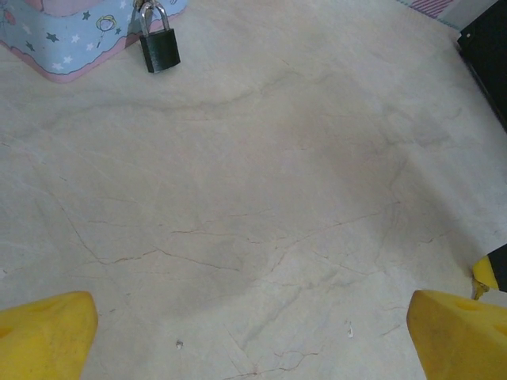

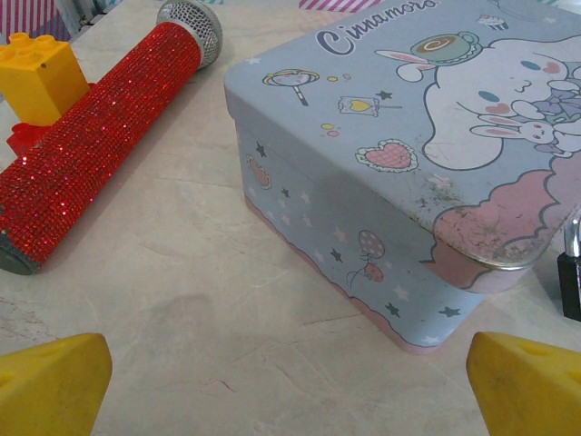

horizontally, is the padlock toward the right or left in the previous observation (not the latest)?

Left

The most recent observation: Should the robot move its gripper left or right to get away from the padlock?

Left

